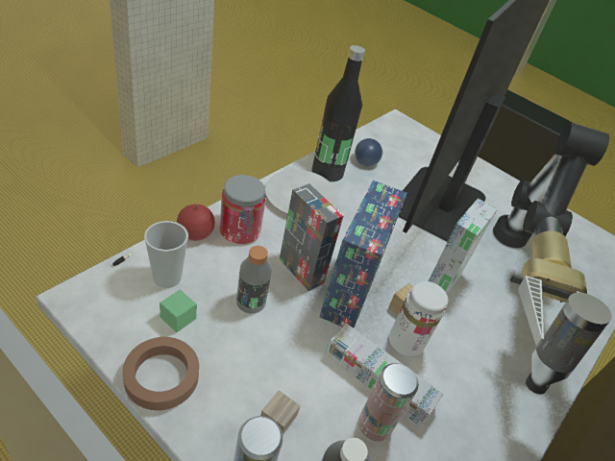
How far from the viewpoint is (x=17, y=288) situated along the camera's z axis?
1.640 m

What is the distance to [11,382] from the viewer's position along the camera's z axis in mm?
528

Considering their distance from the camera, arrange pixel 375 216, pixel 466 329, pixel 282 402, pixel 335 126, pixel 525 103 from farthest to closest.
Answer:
pixel 525 103 → pixel 335 126 → pixel 466 329 → pixel 375 216 → pixel 282 402

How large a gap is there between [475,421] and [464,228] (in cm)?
30.8

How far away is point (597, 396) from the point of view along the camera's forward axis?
1249 mm

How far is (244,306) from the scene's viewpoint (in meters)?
0.899

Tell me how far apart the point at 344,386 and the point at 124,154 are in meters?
1.651

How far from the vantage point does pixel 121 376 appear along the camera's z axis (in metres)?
0.788

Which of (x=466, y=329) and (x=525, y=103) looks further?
(x=525, y=103)

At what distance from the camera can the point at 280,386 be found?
2.685ft

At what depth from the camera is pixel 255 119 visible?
2.538 meters

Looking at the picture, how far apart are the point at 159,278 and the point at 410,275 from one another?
47.2 centimetres

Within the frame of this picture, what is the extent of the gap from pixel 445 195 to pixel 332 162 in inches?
10.08

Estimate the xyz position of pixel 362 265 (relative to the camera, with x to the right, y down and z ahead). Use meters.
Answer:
(0.084, 0.054, 0.811)

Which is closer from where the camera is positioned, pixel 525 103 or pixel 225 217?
pixel 225 217

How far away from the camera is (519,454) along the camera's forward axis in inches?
31.62

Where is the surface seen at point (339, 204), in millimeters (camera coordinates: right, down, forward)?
(70, -58, 1157)
